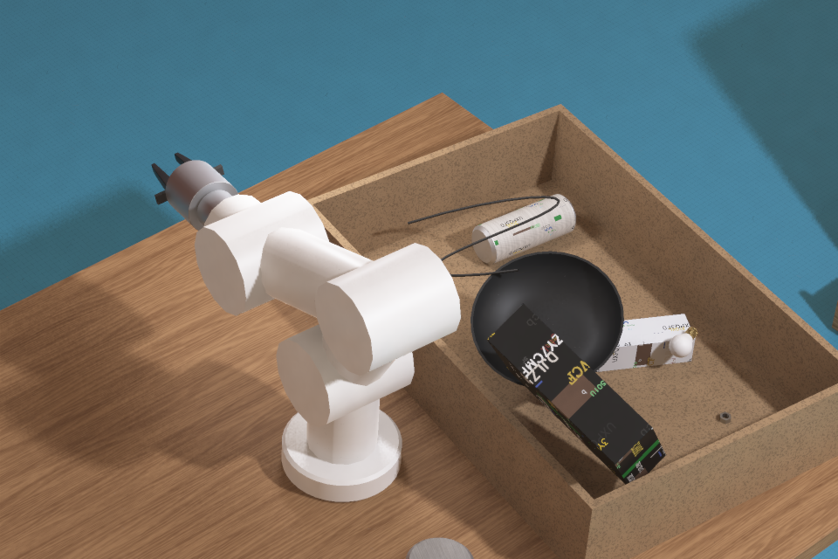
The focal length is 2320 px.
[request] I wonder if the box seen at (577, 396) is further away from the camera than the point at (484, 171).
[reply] no
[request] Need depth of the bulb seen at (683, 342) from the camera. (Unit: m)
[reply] 2.80 metres
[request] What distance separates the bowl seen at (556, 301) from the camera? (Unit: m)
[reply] 2.80 metres
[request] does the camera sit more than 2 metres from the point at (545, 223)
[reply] yes
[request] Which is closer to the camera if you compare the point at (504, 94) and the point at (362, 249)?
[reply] the point at (362, 249)
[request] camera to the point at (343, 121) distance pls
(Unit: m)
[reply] 4.18 metres
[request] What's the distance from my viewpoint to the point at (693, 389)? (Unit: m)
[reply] 2.83 metres
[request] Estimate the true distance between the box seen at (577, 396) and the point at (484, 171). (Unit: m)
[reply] 0.58 metres
